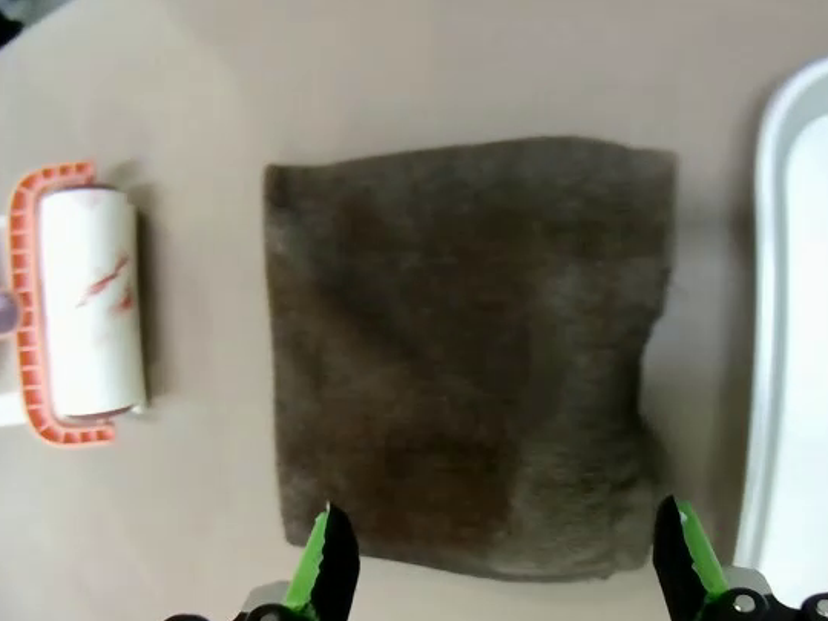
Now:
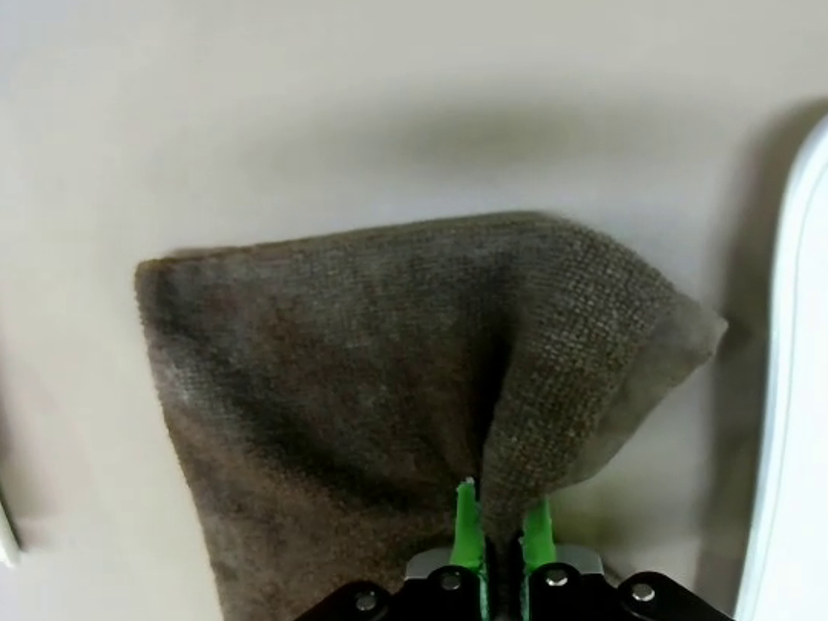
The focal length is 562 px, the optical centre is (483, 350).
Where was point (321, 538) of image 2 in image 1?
[406, 377]
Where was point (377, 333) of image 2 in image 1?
[469, 215]
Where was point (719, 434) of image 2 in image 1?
[733, 330]
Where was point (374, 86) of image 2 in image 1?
[481, 59]
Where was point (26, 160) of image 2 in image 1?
[221, 98]
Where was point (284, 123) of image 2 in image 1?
[418, 81]
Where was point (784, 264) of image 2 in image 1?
[761, 170]
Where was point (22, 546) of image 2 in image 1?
[148, 406]
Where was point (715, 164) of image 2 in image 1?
[723, 116]
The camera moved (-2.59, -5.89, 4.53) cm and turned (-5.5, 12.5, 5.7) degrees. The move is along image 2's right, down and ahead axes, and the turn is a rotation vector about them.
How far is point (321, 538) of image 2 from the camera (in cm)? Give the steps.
Same point in image 1: (406, 377)
Lens distortion: too large to triangulate
Depth by eye ≈ 15.2 cm
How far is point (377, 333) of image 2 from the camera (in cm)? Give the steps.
Same point in image 1: (469, 215)
Lens distortion: small
With the camera's turn undone = (469, 215) rotated by (5.5, -12.5, -5.7) degrees = (324, 159)
Shift in y = 159 - 333 = -174 px
Pixels from centre = 159 - 350 = -191 px
Depth = (focal length * move down - pixels from centre * move ahead) / shift = (562 * (-5.89) - (-191) * 4.53) / (-174) = (-3310.18 - (-865.23)) / (-174) = -2444.95 / (-174) = 14.1 cm
